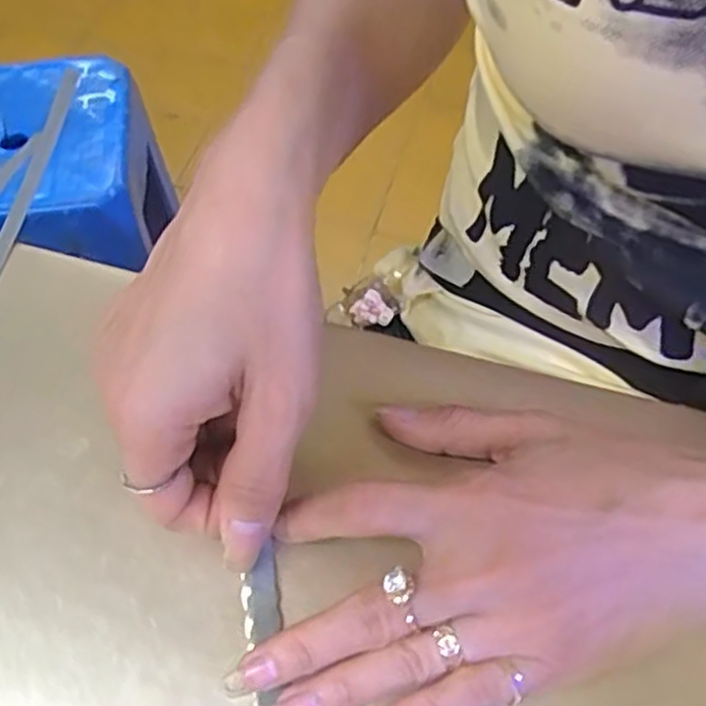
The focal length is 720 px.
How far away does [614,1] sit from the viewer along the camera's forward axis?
181mm

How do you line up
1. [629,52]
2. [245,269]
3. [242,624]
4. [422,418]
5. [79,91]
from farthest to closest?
[79,91]
[422,418]
[242,624]
[245,269]
[629,52]

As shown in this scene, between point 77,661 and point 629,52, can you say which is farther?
point 77,661

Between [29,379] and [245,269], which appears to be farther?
[29,379]

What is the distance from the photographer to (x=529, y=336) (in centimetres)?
33.2

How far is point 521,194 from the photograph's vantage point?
0.312 m

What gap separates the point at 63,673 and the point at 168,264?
13.6cm

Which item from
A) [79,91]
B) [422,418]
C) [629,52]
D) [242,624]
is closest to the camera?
[629,52]

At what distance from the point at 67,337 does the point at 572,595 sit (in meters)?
0.219

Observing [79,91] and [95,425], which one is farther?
[79,91]

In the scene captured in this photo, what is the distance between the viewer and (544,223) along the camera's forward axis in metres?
0.306

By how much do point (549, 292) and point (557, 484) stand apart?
108 mm

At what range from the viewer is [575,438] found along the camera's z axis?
0.243 meters

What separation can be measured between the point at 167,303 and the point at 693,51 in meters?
0.148

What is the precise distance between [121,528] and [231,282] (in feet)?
0.344

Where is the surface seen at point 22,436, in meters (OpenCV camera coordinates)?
(-0.131, 0.033, 0.273)

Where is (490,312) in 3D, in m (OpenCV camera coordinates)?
(0.061, -0.017, 0.342)

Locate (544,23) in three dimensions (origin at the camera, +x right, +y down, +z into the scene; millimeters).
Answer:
(46, -81, 193)

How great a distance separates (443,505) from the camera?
0.220m

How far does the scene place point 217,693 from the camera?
8.76 inches

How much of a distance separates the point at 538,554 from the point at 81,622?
150 mm

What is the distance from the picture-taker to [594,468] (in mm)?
230

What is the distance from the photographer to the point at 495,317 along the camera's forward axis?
339 millimetres
